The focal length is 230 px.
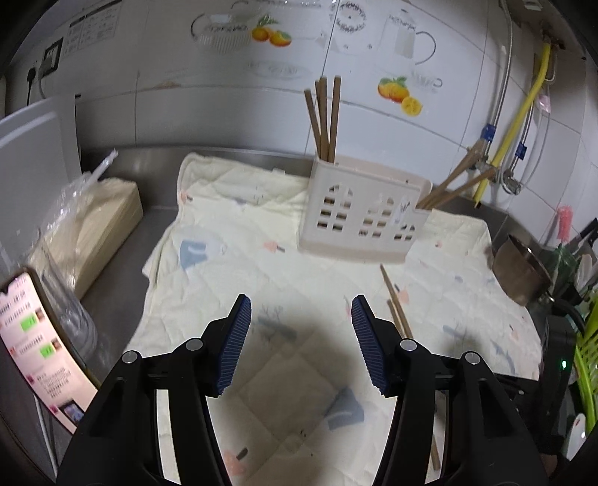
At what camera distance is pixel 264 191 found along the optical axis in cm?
36.6

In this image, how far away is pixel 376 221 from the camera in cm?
31.2

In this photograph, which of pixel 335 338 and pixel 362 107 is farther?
pixel 362 107

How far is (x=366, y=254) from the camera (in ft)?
1.145

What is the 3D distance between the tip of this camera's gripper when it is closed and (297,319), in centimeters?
13.1

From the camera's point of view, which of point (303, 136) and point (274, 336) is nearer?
point (274, 336)

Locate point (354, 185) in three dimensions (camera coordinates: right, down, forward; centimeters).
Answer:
(6.7, -7.0, 27.9)

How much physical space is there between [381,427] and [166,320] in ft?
0.804

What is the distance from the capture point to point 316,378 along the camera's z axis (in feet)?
0.644

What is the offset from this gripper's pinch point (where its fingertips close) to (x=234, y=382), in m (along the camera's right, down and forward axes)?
(-0.061, 0.095, 0.046)

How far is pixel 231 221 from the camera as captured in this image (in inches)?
14.00

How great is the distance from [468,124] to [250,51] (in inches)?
17.87

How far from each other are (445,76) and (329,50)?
0.770 ft

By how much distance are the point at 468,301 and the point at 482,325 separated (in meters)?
0.055

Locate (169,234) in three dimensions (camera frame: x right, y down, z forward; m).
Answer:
(-0.185, -0.010, 0.288)

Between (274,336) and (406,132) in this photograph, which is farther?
(406,132)

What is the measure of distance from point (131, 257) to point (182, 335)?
0.166 m

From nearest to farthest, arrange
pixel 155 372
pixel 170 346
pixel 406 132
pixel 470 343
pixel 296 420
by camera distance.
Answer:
pixel 155 372
pixel 296 420
pixel 170 346
pixel 470 343
pixel 406 132

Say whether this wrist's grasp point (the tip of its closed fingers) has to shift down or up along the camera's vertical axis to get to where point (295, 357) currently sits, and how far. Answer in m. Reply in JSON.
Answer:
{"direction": "down", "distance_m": 0.083}

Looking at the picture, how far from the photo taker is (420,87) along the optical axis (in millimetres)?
313

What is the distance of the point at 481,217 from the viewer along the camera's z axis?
0.481 metres

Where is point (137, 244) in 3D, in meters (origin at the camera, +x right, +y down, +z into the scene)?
(-0.258, 0.005, 0.297)

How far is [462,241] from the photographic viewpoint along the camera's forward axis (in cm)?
47.1

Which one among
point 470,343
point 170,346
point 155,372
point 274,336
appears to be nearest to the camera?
point 155,372

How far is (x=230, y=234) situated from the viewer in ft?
1.100

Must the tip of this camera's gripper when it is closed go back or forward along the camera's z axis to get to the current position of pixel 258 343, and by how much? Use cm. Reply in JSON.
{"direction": "forward", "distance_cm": 8.6}

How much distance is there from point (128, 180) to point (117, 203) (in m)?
0.099
